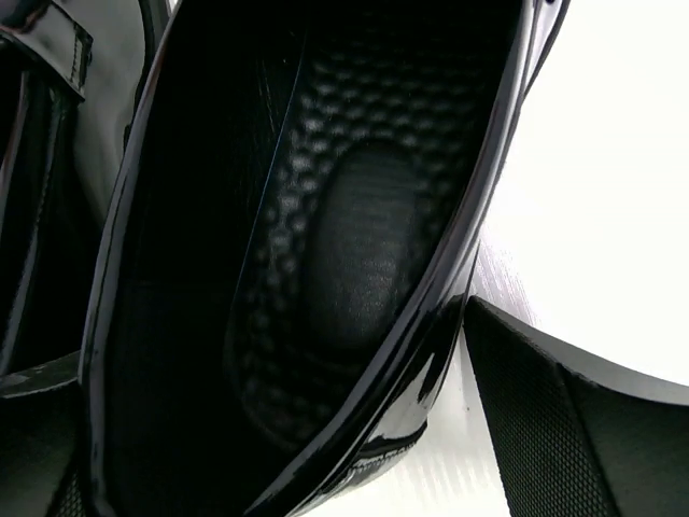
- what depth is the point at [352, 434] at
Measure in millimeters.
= 87
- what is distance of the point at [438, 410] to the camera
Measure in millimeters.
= 150
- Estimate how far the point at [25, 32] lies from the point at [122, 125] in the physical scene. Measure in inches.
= 1.6
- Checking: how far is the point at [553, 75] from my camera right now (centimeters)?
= 14.4
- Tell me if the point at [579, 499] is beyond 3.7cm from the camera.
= yes
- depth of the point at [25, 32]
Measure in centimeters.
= 12.0
